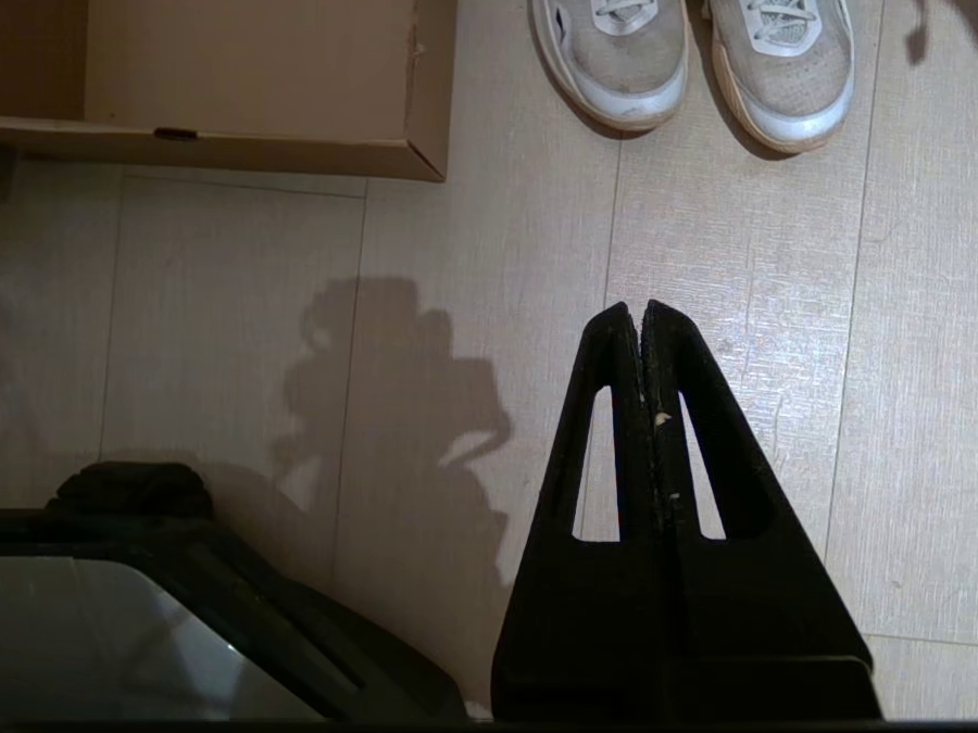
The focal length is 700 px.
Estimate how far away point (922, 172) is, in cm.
57.5
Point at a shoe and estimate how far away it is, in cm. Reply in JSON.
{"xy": [607, 11], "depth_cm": 52.1}
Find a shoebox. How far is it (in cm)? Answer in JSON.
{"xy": [246, 62], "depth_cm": 57.5}
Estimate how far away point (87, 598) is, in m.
0.33
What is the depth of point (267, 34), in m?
0.57
